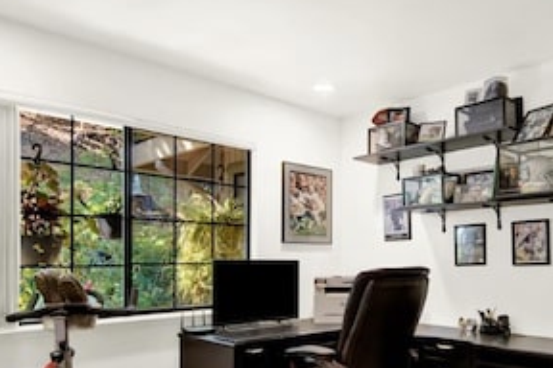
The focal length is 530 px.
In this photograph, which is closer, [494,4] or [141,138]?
[494,4]

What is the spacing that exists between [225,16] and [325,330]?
6.54 feet

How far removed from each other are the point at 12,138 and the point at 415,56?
2.32m

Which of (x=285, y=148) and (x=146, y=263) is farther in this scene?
(x=285, y=148)

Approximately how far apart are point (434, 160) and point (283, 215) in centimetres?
123

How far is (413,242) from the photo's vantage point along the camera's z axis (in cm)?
395

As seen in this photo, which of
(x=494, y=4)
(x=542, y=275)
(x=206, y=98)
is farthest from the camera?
(x=206, y=98)

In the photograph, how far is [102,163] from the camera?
3.39 meters

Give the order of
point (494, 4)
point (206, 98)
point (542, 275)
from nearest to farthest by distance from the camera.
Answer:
point (494, 4)
point (542, 275)
point (206, 98)

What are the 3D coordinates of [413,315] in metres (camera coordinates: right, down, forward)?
(0.77, 0.73, 2.79)

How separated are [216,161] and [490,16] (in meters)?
2.04

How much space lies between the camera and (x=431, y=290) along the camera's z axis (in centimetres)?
377

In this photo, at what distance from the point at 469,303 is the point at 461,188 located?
31.9 inches

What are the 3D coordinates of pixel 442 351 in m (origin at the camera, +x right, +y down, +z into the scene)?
(1.04, 1.05, 3.08)

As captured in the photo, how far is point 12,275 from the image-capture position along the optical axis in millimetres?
2842

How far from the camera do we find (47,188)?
10.4 feet

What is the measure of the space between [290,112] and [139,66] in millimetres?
1262

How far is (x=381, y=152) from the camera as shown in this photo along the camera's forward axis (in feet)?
12.9

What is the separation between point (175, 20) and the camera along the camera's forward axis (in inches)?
117

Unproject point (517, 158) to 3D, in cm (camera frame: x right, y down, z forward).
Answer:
(151, -15, 321)

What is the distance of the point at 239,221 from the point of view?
13.0ft

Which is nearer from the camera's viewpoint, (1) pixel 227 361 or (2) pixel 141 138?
(1) pixel 227 361

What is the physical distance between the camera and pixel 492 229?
3.46m
